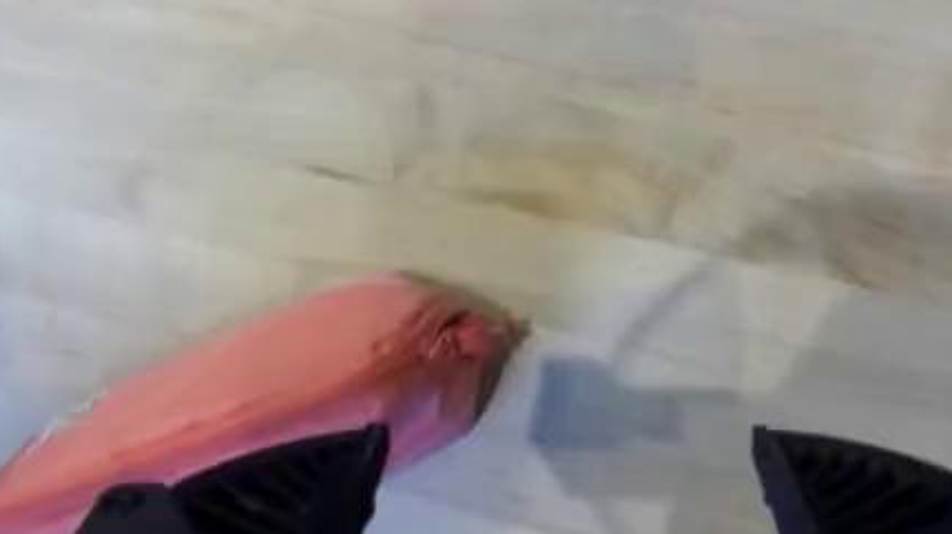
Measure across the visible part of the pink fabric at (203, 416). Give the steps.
Actual size ~ 20.3 cm
Edges: (7, 464), (517, 341)
Size in the image = sqrt((517 - 7)**2 + (464 - 341)**2) = 525 px
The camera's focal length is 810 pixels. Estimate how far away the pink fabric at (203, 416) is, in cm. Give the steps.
Depth = focal length * actual size / size in the image = 810 * 20.3 / 525 = 31.3 cm
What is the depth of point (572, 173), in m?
0.340
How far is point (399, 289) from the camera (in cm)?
33.8
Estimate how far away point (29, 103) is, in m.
0.394
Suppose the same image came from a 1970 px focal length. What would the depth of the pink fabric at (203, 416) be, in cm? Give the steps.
Depth = focal length * actual size / size in the image = 1970 * 20.3 / 525 = 76.2 cm
